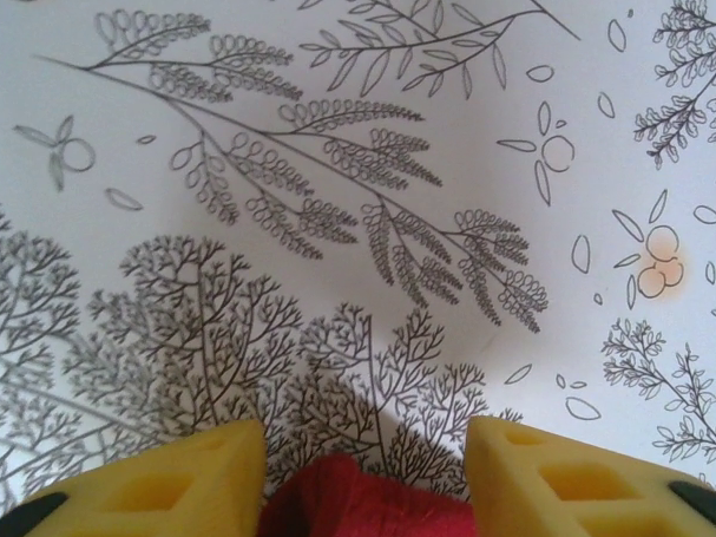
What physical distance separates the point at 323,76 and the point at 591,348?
8.8 cm

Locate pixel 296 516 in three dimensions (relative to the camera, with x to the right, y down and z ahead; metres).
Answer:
(-0.013, 0.052, 0.096)

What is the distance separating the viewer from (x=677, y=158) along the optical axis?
0.359 feet

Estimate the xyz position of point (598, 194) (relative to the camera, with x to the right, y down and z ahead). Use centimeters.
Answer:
(5.6, -1.7, 10.6)

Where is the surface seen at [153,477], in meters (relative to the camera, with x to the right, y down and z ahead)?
(-0.032, 0.033, 0.071)

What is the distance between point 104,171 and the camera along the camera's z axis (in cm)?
8.3

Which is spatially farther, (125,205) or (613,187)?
(613,187)

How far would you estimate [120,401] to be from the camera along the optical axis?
89 mm

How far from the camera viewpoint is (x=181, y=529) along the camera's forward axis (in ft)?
0.184

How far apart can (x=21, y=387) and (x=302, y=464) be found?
56 mm

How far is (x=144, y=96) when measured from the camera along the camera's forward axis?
0.083 metres

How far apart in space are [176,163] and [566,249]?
0.086m

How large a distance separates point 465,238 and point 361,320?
2.9cm

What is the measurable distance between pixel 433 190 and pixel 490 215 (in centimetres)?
1.4

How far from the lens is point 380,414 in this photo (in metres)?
0.101

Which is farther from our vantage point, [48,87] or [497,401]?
[497,401]

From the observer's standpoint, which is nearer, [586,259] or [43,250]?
[43,250]

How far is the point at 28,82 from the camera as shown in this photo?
3.11 inches

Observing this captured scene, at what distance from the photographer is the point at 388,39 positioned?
3.59 inches

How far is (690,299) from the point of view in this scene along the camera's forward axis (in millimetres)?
116

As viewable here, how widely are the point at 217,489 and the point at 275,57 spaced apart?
0.248 ft
